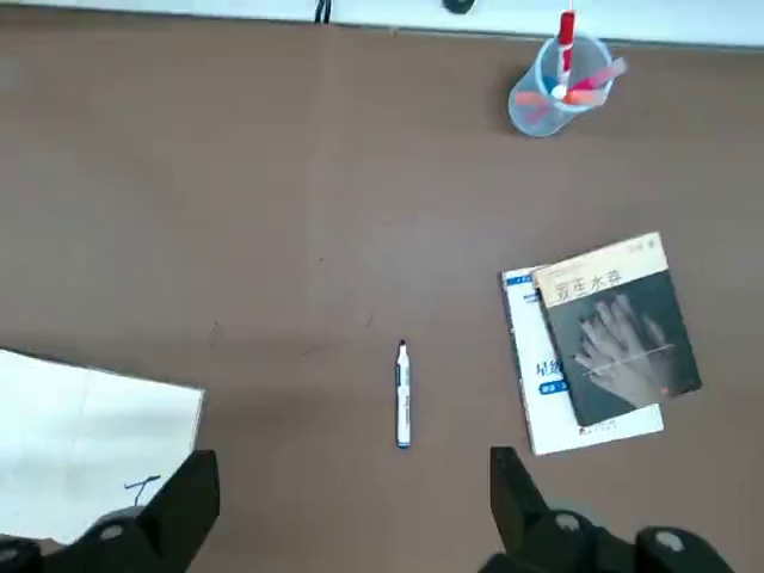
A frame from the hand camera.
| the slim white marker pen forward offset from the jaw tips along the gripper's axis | 423 mm |
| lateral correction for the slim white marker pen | right |
